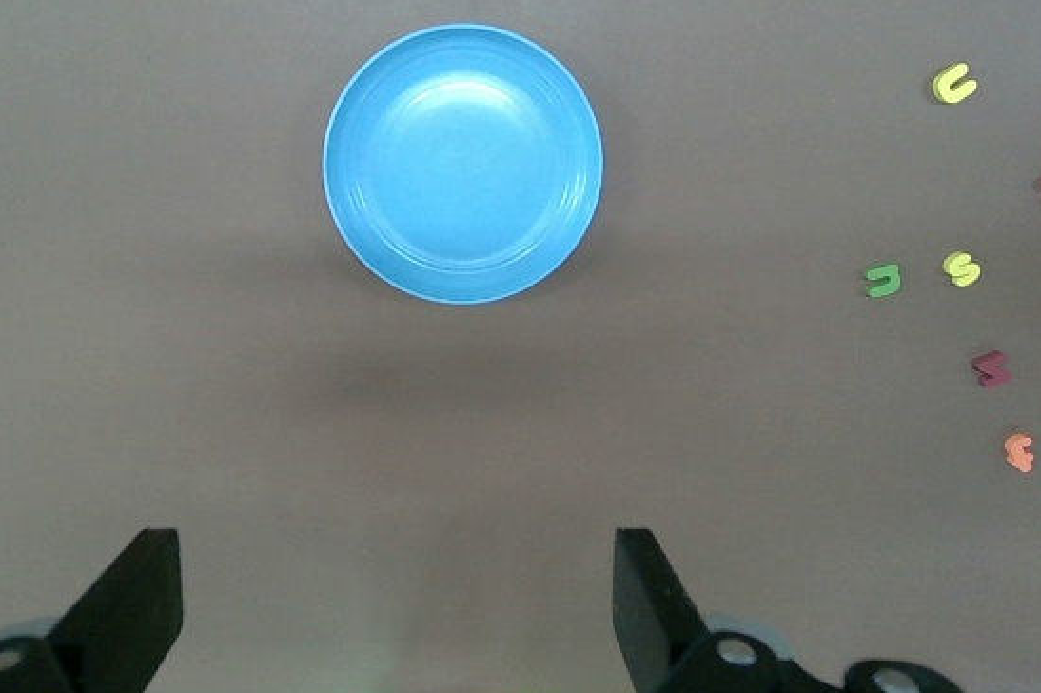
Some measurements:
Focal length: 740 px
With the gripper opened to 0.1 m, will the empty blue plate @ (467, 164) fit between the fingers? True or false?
false

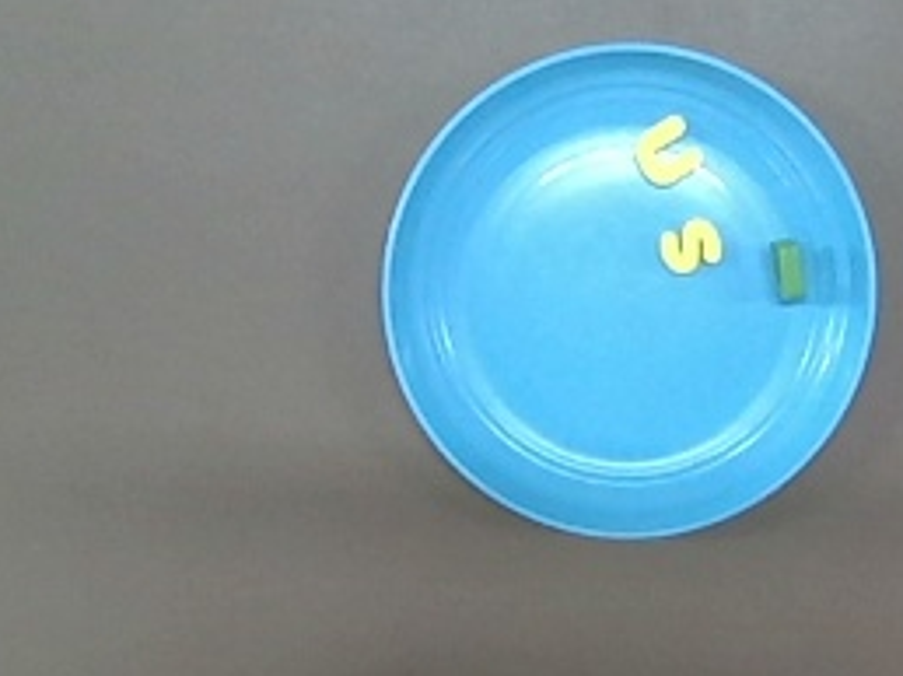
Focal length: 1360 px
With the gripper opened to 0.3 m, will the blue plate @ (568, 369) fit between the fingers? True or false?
true

